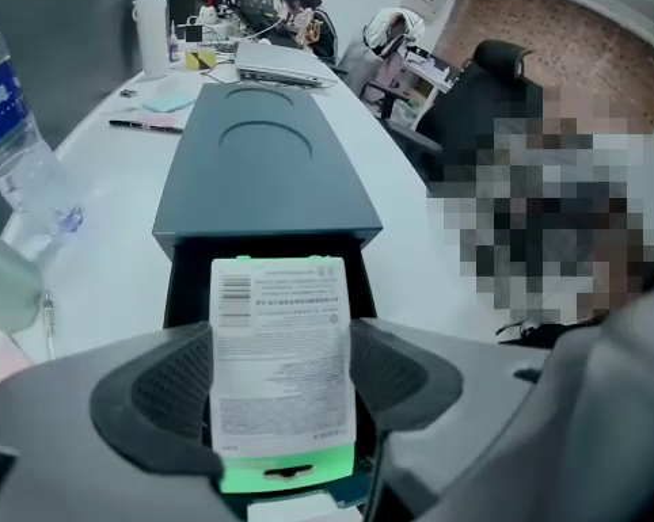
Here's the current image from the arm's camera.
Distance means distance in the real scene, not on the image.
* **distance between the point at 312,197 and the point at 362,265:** 59 mm
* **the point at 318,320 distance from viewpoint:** 96 mm
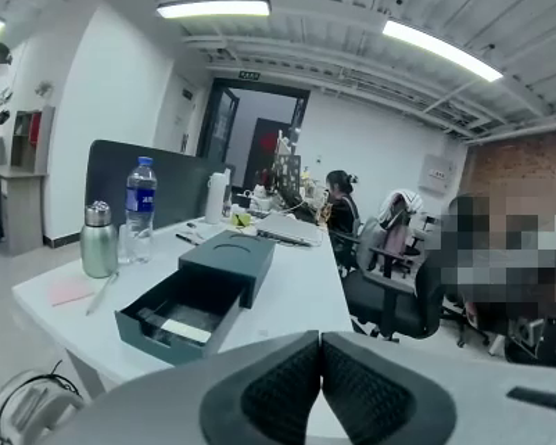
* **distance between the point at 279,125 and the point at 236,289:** 3803 mm
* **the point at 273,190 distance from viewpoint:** 1597 mm
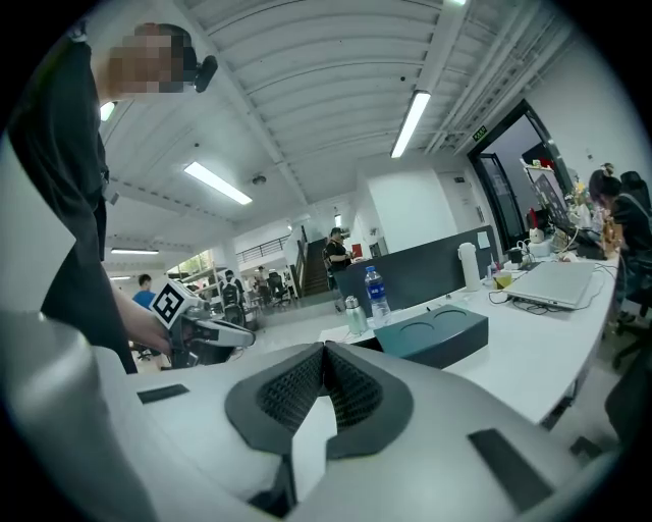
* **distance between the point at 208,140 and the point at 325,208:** 2769 mm
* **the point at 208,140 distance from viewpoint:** 1267 mm
